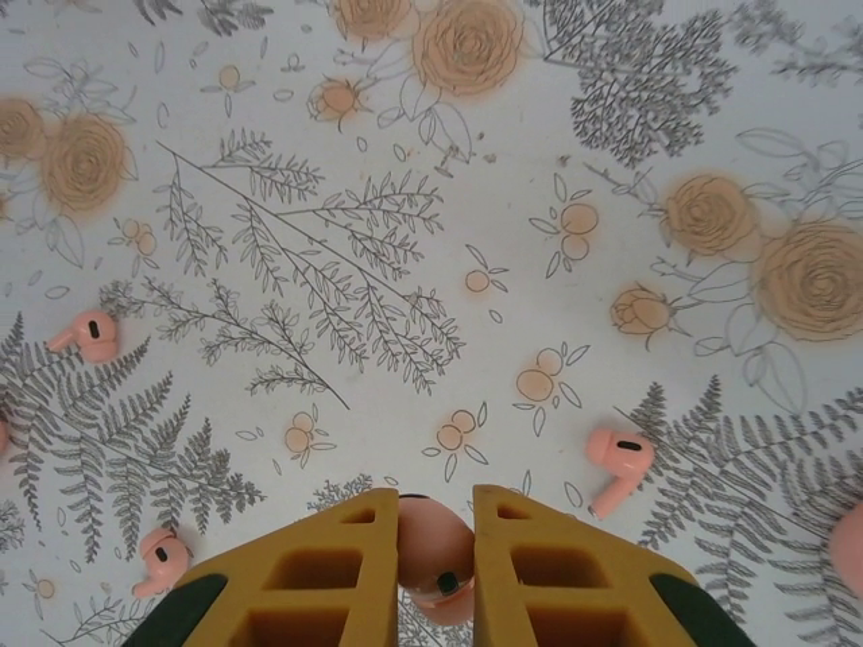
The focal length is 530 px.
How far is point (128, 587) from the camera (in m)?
0.226
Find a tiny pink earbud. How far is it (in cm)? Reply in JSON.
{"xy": [91, 330], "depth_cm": 21.5}
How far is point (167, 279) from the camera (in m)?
0.223
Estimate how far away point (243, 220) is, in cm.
21.5
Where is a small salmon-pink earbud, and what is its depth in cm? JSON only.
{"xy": [840, 558], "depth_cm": 16.2}
